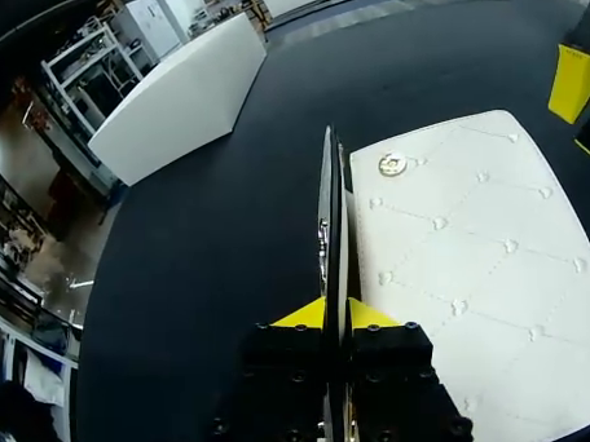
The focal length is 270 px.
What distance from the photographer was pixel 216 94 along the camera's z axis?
0.406m

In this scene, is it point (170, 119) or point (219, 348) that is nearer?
point (219, 348)

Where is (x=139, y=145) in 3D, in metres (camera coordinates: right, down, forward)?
(-0.301, -0.135, 0.446)

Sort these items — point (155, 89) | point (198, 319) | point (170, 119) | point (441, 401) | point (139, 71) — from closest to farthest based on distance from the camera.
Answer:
point (441, 401)
point (198, 319)
point (155, 89)
point (170, 119)
point (139, 71)

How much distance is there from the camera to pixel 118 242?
0.421m

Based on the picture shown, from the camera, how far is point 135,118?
1.306 feet

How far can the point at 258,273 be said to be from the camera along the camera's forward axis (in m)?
0.245

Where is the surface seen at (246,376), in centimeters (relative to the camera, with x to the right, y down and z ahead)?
(-1.6, 4.7, 7.3)

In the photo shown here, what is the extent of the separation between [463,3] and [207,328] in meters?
0.872

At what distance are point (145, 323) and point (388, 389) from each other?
0.307 metres

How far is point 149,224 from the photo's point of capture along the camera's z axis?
396 millimetres

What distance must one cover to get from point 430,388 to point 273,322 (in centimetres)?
16.4

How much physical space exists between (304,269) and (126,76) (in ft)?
13.951

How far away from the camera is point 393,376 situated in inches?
2.64

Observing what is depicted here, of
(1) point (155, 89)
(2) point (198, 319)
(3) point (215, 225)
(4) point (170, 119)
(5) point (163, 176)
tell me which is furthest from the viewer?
(5) point (163, 176)

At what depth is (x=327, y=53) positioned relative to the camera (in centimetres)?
48.6

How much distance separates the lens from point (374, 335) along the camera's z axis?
8.2 cm

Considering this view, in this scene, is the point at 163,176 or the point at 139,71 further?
the point at 139,71

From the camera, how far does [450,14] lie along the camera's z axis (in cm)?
41.4

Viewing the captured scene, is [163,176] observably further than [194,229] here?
Yes

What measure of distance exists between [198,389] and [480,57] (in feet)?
1.772

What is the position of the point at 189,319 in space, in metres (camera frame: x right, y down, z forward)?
(-0.108, 0.099, 0.250)

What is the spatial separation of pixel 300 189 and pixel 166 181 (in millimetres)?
295
